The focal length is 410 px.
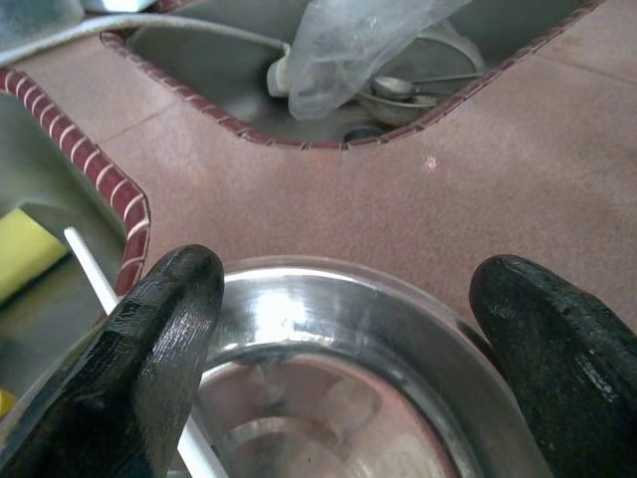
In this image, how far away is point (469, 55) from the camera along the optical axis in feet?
1.498

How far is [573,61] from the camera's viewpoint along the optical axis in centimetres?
23.8

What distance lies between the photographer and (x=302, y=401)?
0.398 feet

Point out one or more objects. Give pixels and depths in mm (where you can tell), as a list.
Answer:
- bowl [347, 340]: 124 mm
- thin white stick [96, 279]

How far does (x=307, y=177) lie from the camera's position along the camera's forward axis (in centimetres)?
19.1

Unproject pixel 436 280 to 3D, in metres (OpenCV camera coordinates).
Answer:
(0.042, 0.016, 0.147)

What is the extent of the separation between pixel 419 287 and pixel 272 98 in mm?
413

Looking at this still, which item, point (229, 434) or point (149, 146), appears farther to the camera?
point (149, 146)

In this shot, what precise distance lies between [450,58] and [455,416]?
460 mm

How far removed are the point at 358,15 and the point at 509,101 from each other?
0.904ft

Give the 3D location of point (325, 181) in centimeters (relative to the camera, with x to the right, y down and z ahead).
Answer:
(0.2, -2.6, 18.7)

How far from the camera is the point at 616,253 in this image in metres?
0.148

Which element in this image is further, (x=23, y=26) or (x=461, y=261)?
(x=23, y=26)

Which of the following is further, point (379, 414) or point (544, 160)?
point (544, 160)

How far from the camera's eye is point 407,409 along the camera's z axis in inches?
4.52

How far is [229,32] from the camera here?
42.0 centimetres

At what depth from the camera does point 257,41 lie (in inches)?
17.80

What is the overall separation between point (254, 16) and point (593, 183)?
0.400 metres
